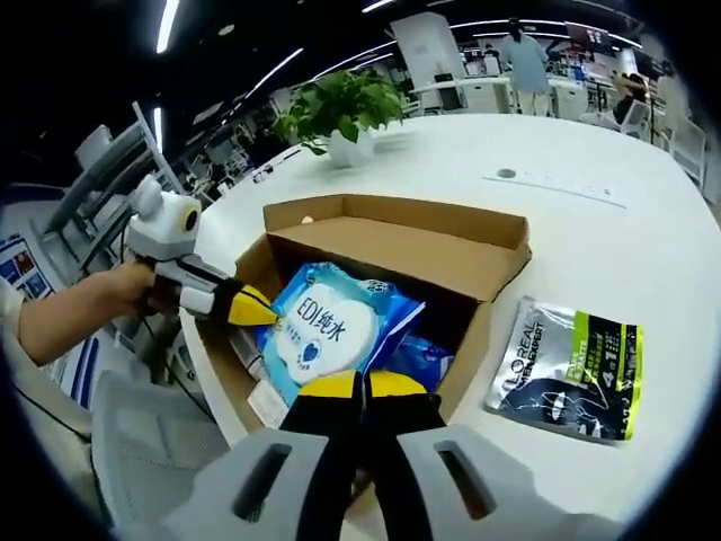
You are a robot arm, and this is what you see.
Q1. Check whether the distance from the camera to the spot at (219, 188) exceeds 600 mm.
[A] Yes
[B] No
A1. A

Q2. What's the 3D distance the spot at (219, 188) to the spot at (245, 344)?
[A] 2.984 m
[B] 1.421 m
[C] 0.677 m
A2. B

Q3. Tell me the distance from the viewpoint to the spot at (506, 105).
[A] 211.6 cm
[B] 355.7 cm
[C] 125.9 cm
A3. A

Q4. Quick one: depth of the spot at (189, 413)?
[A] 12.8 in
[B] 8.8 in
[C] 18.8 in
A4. B

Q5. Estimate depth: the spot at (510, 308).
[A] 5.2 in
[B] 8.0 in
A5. B

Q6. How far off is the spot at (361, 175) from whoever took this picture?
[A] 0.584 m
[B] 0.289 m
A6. A

